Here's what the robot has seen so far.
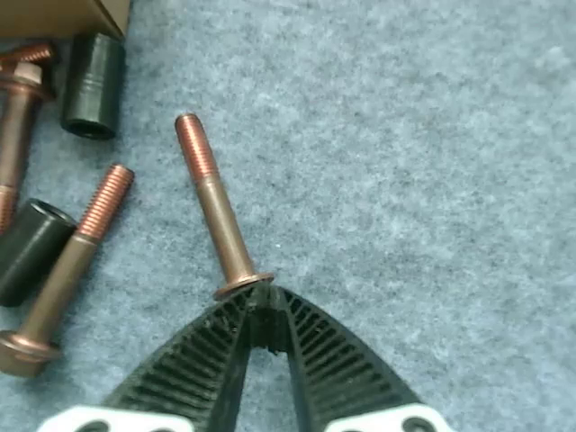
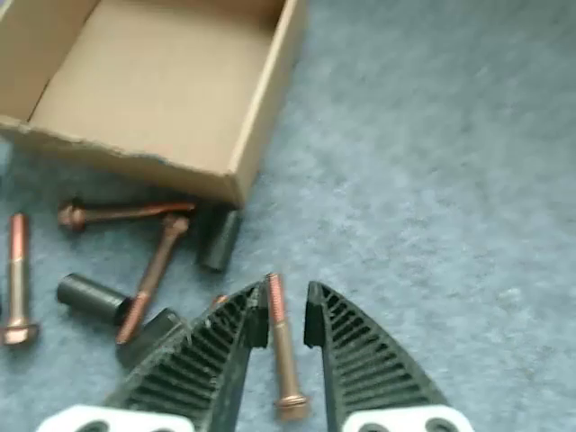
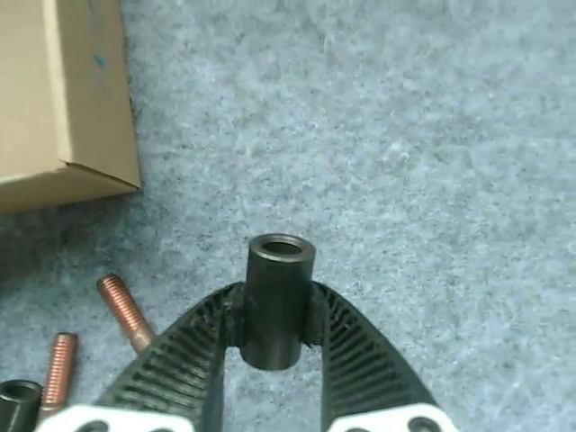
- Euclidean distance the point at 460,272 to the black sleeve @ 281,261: 97 mm.
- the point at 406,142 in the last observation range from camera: 174 mm.
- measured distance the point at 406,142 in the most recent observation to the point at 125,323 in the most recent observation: 140 mm.
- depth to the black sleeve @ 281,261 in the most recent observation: 105 mm.
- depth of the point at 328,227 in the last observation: 173 mm.
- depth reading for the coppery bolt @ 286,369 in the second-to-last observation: 209 mm.
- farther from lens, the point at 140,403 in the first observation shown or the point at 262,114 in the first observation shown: The point at 262,114 in the first observation shown.
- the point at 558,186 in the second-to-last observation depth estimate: 256 mm.
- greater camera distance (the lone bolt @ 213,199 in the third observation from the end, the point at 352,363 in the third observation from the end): The lone bolt @ 213,199 in the third observation from the end.
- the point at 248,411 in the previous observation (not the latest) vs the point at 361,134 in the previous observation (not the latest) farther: The point at 361,134 in the previous observation (not the latest).
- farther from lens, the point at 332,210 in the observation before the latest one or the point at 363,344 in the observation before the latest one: The point at 332,210 in the observation before the latest one.
